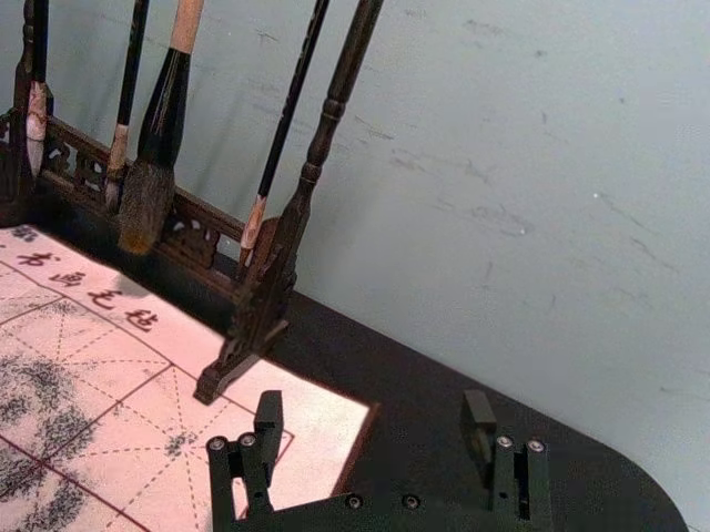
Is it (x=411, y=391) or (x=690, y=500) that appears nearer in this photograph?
(x=411, y=391)

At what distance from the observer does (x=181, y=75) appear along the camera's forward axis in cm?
26.7

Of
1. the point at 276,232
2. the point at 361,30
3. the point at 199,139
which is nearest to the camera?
the point at 361,30

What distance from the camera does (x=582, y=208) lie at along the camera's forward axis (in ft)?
1.15

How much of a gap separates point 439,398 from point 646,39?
1.029ft

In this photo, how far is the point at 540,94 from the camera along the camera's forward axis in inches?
13.17

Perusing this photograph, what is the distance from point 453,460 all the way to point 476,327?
0.13m

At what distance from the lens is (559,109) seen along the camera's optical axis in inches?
13.13

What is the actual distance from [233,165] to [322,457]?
286 mm

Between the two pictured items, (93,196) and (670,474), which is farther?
(670,474)

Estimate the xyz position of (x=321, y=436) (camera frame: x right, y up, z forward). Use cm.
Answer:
(-2.1, -11.7, 29.9)

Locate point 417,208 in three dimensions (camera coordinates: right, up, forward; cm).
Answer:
(5.8, 5.1, 39.2)

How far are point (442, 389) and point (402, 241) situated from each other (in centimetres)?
13.9

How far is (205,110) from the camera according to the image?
1.385ft

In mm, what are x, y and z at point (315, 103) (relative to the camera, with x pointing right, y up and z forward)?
(-33, 146, 389)

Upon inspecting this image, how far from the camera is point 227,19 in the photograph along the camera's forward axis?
38.8cm

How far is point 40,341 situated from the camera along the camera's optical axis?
11.15 inches

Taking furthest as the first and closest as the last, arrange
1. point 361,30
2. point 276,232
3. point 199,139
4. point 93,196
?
point 199,139
point 93,196
point 276,232
point 361,30

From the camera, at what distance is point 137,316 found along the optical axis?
1.094ft

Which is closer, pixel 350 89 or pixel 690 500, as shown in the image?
pixel 350 89

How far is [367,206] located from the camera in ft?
1.33

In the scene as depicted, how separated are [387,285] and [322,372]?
0.11 metres

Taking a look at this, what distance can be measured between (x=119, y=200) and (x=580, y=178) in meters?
0.36
